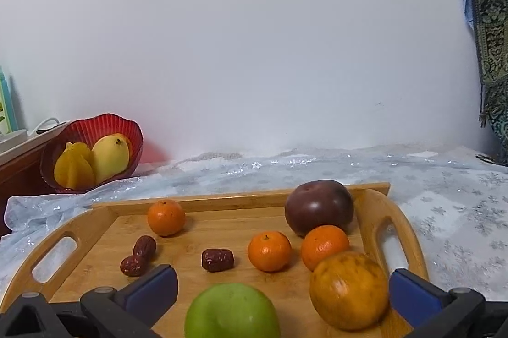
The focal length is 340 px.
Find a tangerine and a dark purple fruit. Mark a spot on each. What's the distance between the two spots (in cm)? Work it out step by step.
Tangerine: pixel (269, 250), depth ≈ 27.7 cm
Dark purple fruit: pixel (317, 203), depth ≈ 30.7 cm
Offset across the image ≈ 5.7 cm
Depth offset = 30.7 − 27.7 = 3.0 cm
Total distance = √(offset across the image² + depth offset²) = √(5.7² + 3.0²) = 6.4 cm
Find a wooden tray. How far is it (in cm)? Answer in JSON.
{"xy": [106, 232], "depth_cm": 37.8}
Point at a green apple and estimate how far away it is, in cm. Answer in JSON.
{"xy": [231, 321], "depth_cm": 17.4}
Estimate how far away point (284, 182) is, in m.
0.492
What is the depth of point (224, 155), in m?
0.694
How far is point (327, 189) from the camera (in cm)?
31.3
